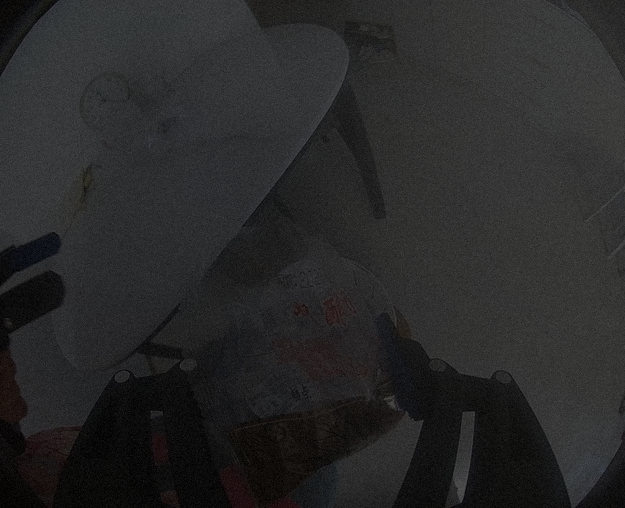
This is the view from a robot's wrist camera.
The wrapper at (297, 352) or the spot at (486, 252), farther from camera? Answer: It's the spot at (486, 252).
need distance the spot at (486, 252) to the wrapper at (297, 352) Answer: About 40.4 inches, straight-line.
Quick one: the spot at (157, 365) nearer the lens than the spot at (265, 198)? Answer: No
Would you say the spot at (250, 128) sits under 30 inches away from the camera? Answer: Yes
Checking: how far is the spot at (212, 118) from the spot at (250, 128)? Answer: Around 4.9 inches.
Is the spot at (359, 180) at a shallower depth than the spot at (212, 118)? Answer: No
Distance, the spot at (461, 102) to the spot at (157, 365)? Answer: That's roughly 98.6 inches.
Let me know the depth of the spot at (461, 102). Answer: I'd say 43.4 inches.
